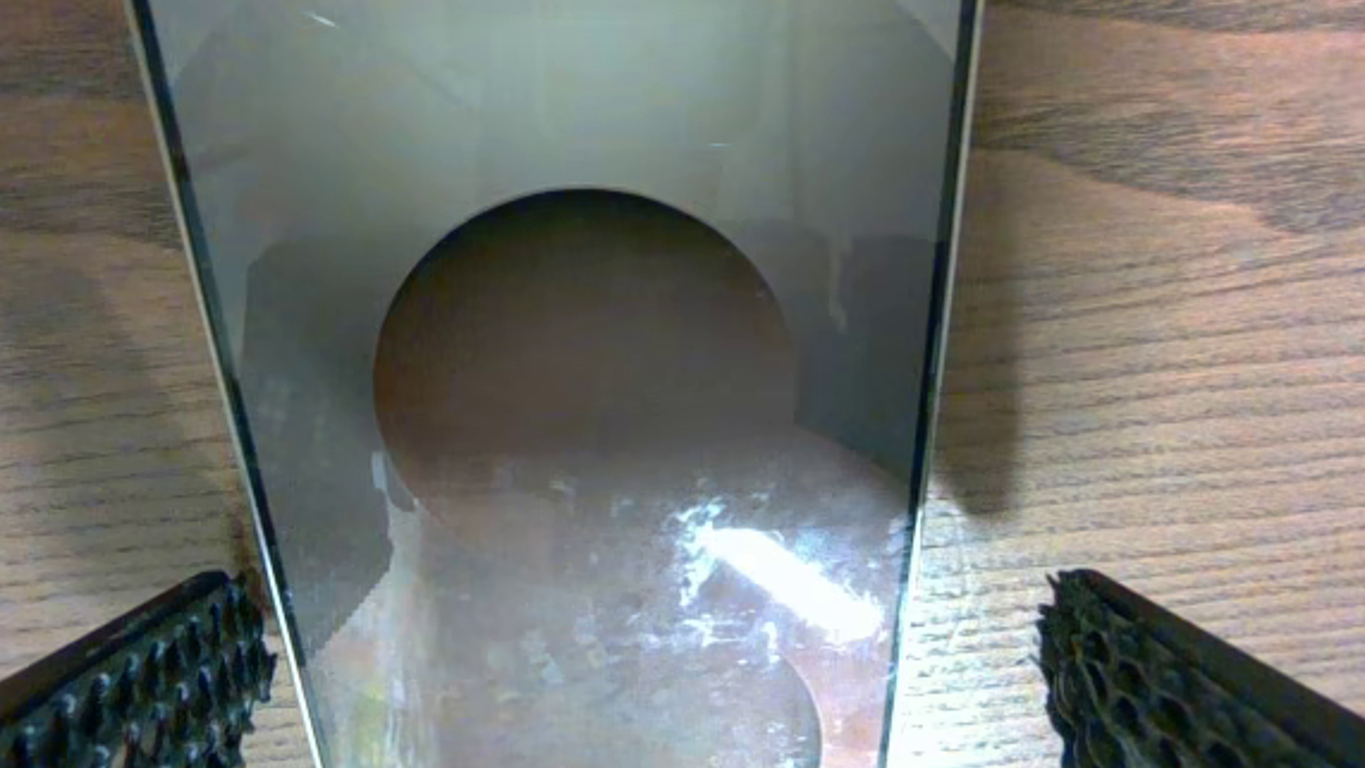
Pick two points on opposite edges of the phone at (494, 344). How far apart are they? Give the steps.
Physical size ≈ 7.7 cm
Edges: (213, 344), (940, 344)
Apparent size = 940 - 213 = 727 px
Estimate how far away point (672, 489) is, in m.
0.09
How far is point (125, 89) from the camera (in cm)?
7.7
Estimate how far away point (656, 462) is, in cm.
8.7
